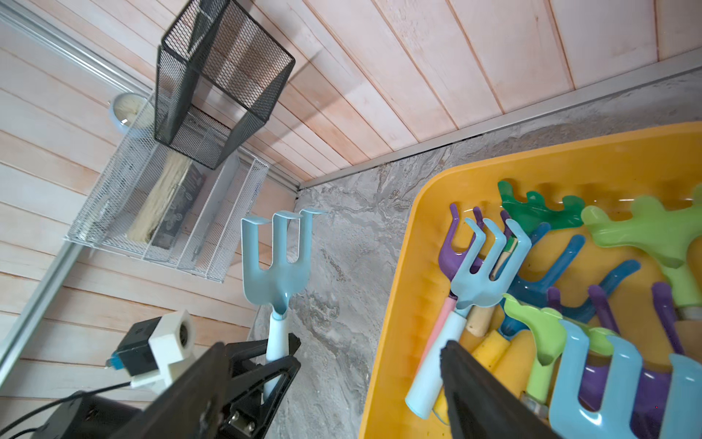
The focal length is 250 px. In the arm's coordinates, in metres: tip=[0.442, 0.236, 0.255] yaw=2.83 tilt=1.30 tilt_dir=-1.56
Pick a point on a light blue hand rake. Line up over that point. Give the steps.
Light blue hand rake: pixel (576, 423)
Going straight down, the gripper lands at: (541, 403)
Error right in the picture ~ 0.026 m
Error up in the picture ~ -0.014 m
Picture right, in the arm's axes = (cos(yaw), sin(yaw)) = (cos(2.83), sin(2.83)) = (-0.952, 0.307)
Picture up, in the arm's axes = (-sin(yaw), cos(yaw)) = (-0.307, -0.952)
Move = error right * picture right + error up * picture up = 0.026 * (-0.952, 0.307) + (-0.014) * (-0.307, -0.952) = (-0.020, 0.021) m
Goal = tip + move = (0.442, 0.236) + (-0.020, 0.021) = (0.422, 0.257) m
Length of the move = sqrt((-0.020)**2 + 0.021**2) = 0.029 m
Already lined up (within 0.02 m)? 0.029 >= 0.02, so no
